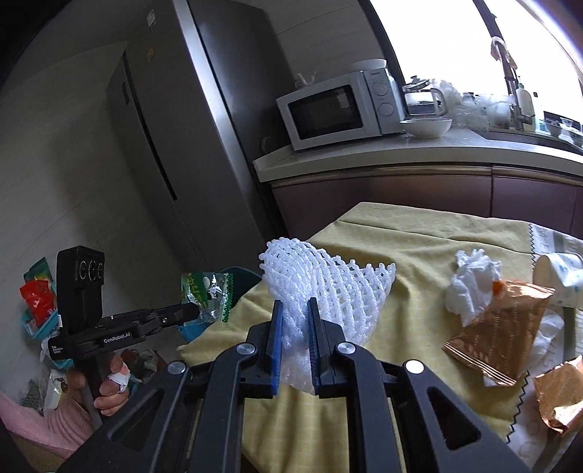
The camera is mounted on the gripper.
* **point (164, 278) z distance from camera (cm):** 133
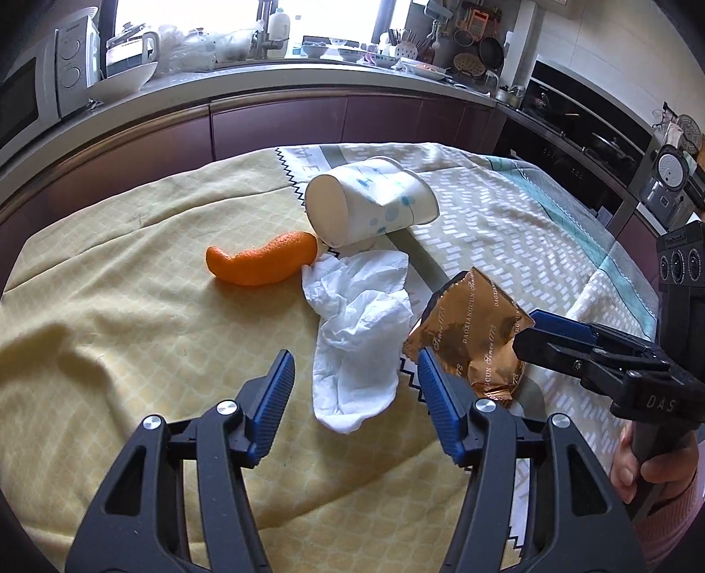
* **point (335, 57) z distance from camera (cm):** 83
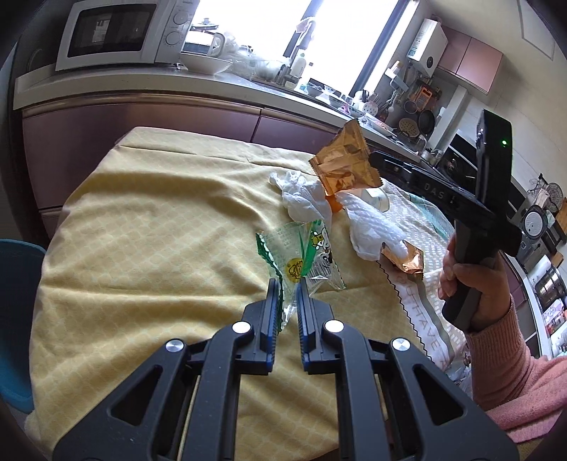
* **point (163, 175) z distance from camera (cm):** 21
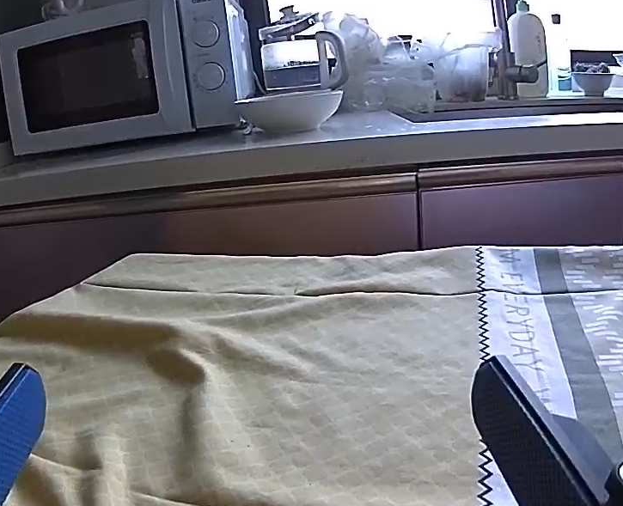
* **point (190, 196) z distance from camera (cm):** 70
